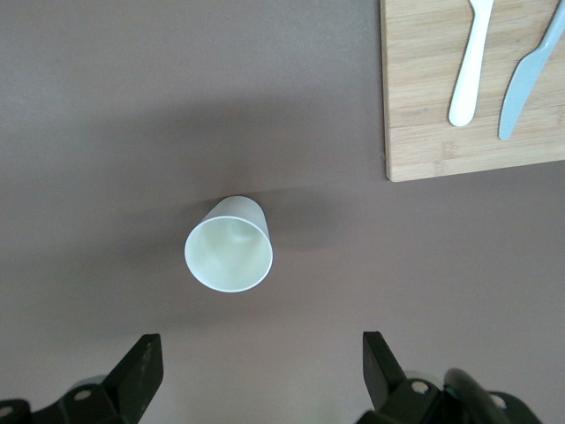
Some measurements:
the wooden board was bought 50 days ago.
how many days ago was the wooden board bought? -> 50 days ago
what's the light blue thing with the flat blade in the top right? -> it's a light blue table knife, probably plastic.
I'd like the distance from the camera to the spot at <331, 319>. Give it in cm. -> 42.4
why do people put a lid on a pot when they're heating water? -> it keeps the heat in so the water boils faster.
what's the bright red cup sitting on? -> the cup is actually white, not red, and it's on a plain greyish surface.
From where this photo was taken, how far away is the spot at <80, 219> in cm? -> 36.9
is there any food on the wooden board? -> no, none in view
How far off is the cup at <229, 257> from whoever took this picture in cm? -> 34.6
